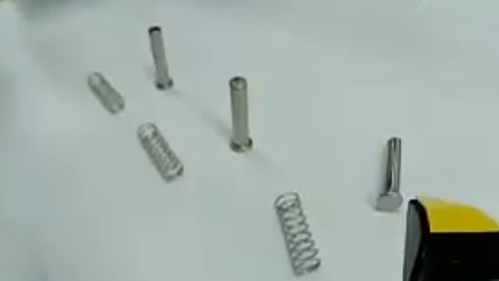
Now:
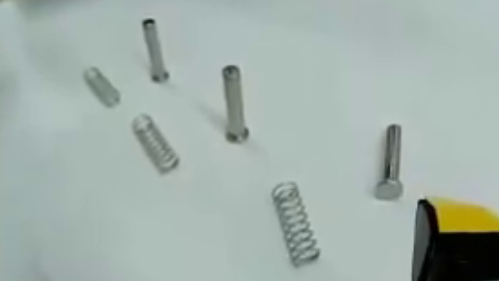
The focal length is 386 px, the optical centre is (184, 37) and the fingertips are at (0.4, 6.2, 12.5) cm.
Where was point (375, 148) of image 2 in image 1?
[376, 160]
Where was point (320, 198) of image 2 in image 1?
[323, 208]
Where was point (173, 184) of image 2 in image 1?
[177, 191]
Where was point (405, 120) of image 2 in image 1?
[405, 132]
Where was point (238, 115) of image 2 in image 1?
[243, 125]
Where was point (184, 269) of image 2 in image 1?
[188, 276]
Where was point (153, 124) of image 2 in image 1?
[158, 131]
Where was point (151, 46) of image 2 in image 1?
[156, 53]
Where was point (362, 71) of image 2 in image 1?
[364, 83]
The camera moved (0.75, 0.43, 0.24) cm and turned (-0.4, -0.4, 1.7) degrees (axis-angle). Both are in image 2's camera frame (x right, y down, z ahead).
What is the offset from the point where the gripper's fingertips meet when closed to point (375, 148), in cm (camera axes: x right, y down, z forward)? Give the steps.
Same point in image 1: (376, 160)
Lens distortion: too large to triangulate
Depth: about 23.2 cm
Right of the camera: about 13.1 cm
Down from the camera: about 7.5 cm
Offset = (right, down, depth) - fingertips = (13.1, 7.5, 23.2) - (0.4, 6.2, 12.5) = (12.7, 1.3, 10.7) cm
Would the fingertips close on that exact spot? no
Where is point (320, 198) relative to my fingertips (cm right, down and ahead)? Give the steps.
Same point in image 1: (323, 208)
Lens distortion: too large to triangulate
Depth: about 20.7 cm
Right of the camera: about 8.2 cm
Down from the camera: about 9.7 cm
Offset = (right, down, depth) - fingertips = (8.2, 9.7, 20.7) - (0.4, 6.2, 12.5) = (7.8, 3.5, 8.2) cm
Would the fingertips close on that exact spot? no
